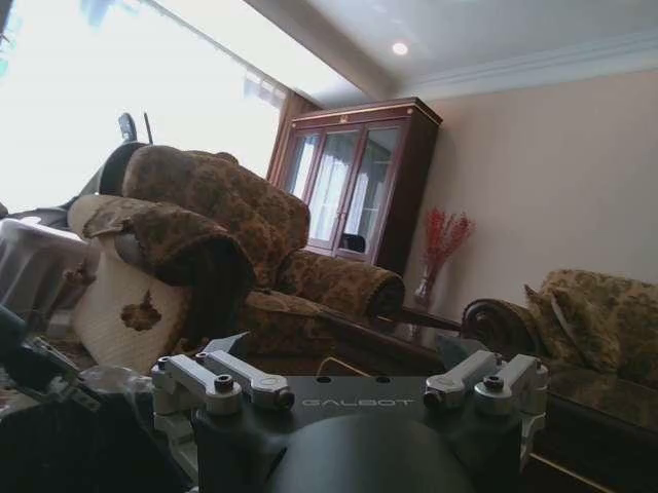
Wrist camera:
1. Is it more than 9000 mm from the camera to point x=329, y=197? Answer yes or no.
No.
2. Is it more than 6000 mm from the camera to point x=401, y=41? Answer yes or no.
No.
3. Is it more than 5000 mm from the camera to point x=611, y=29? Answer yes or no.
No.
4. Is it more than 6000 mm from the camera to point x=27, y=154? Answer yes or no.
No.
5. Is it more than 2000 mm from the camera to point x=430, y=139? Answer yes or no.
Yes.
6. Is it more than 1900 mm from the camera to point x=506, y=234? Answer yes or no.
Yes.
